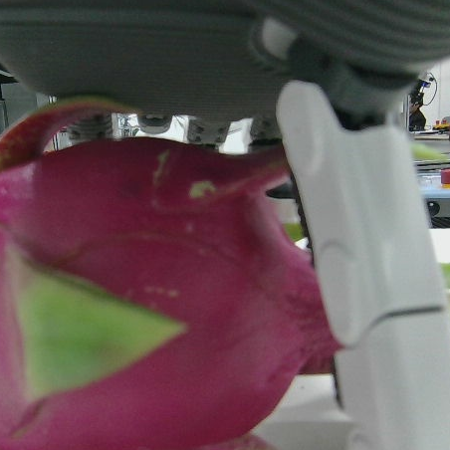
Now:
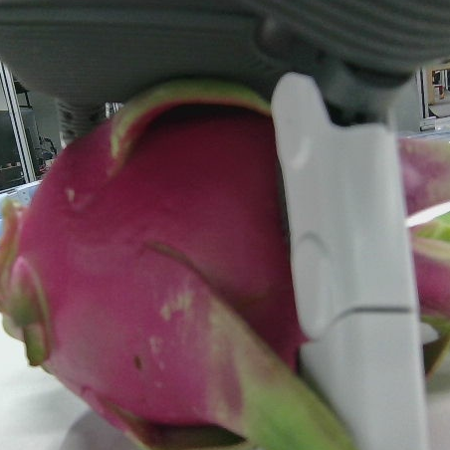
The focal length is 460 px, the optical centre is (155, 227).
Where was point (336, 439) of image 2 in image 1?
out of view
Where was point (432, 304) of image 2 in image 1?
hidden
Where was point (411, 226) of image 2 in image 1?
hidden
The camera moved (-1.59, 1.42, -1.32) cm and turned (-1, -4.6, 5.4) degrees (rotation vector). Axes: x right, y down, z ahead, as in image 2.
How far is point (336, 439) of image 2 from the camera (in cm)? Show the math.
In image 1: out of view, so can't triangulate
Depth by eye ≈ 7.3 cm
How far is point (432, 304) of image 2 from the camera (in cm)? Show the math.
In image 1: hidden, so can't triangulate
Depth by eye ≈ 11.9 cm
